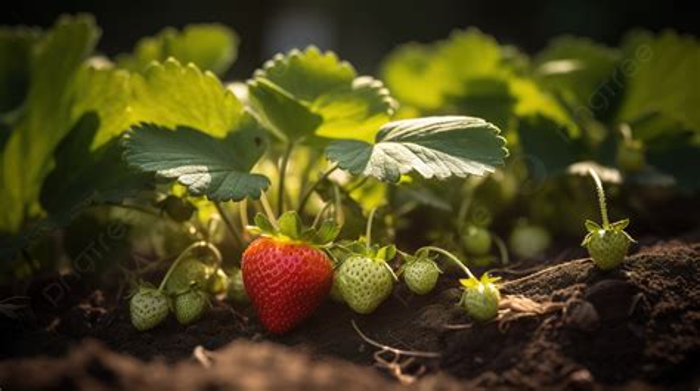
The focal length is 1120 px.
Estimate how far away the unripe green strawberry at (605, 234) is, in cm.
38.1
